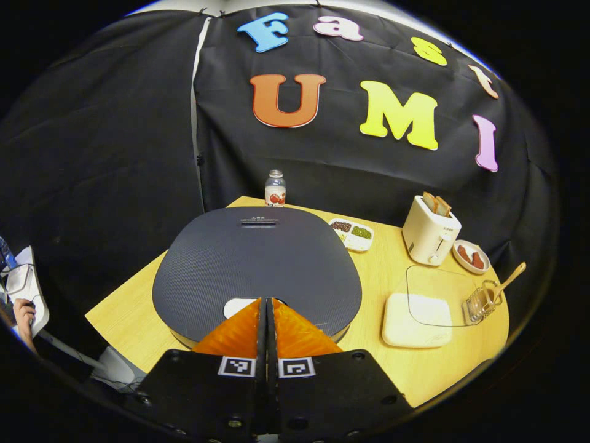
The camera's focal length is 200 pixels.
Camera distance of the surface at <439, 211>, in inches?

17.7 in

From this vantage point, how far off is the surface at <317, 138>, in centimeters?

67.9 cm

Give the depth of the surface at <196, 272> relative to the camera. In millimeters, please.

182 mm

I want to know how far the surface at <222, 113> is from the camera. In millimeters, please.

678 mm

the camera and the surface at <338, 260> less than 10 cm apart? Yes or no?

no

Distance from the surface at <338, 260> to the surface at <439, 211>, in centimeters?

44.0 cm

